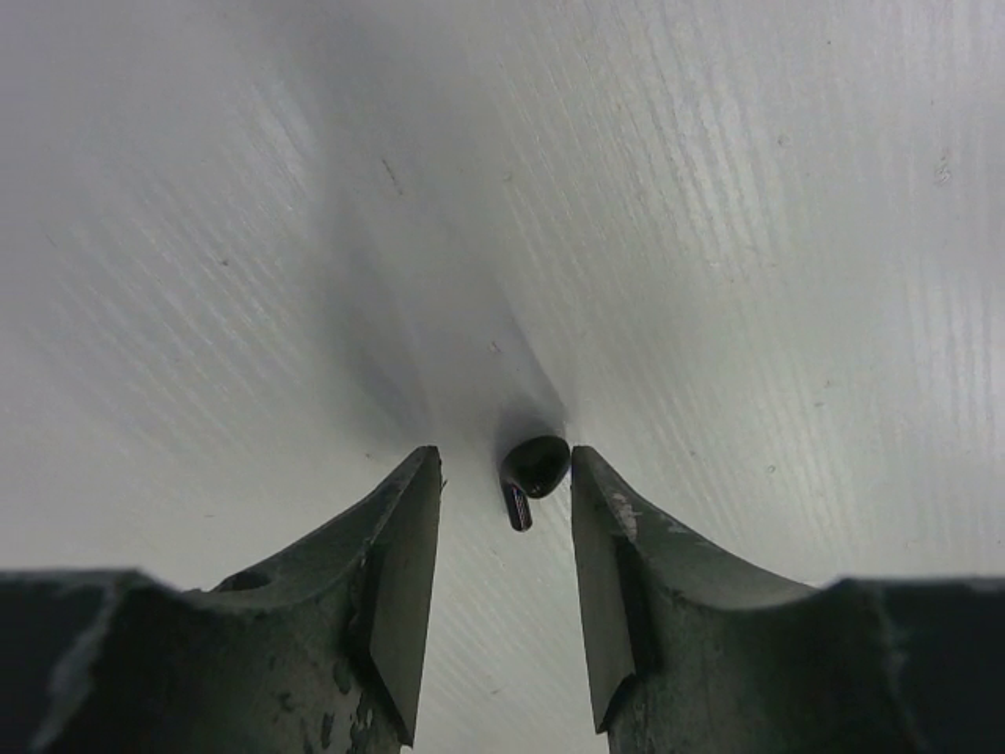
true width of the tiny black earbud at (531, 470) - 1.4 centimetres.
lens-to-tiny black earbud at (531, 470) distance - 15.0 centimetres.
